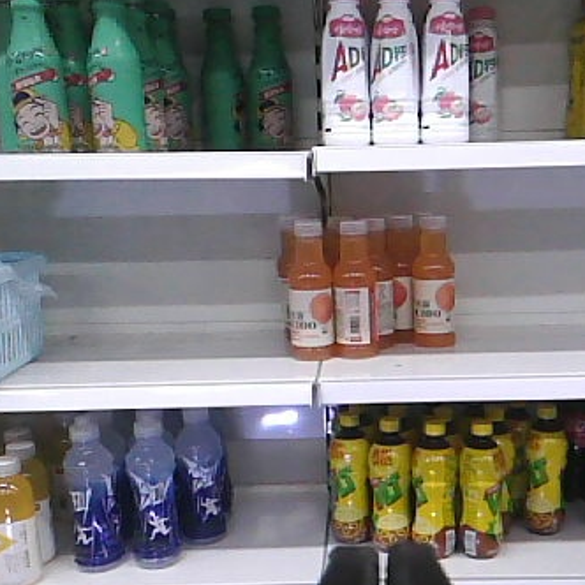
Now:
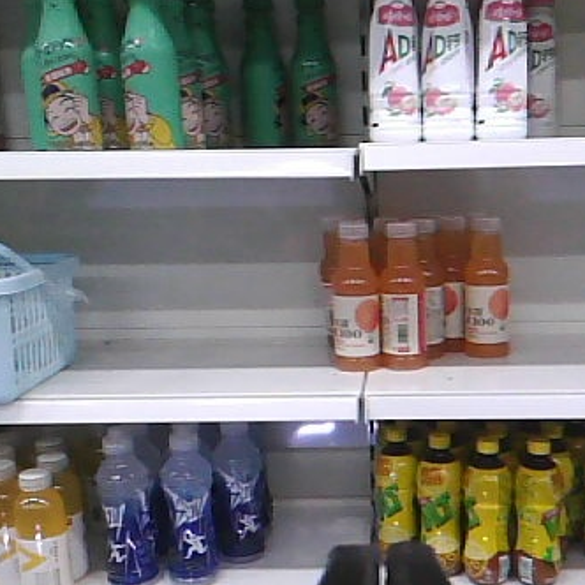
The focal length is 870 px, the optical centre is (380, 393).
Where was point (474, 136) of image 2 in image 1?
[420, 140]
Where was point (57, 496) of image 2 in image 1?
[25, 482]
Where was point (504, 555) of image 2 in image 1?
[450, 530]
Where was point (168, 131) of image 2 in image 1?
[132, 135]
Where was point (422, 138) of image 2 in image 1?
[371, 142]
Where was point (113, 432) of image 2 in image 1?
[80, 420]
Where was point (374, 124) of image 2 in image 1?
[327, 128]
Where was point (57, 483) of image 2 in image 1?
[25, 470]
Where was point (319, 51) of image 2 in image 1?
[276, 60]
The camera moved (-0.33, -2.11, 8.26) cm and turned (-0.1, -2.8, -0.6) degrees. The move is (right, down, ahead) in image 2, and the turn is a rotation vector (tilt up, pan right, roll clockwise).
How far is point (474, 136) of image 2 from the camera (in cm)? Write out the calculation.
Match in image 1: (420, 140)
Lens distortion: small
Corrected for the turn = (420, 140) rotated by (0.1, 2.8, 0.6) degrees = (465, 138)
Disparity in x = 465 - 474 = -9 px, too small to triangulate
Depth by eye ~ 108.4 cm
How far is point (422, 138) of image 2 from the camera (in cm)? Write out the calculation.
Match in image 1: (371, 142)
Lens distortion: small
Corrected for the turn = (371, 142) rotated by (0.1, 2.8, 0.6) degrees = (416, 140)
Disparity in x = 416 - 422 = -6 px, too small to triangulate
Depth by eye ~ 108.2 cm
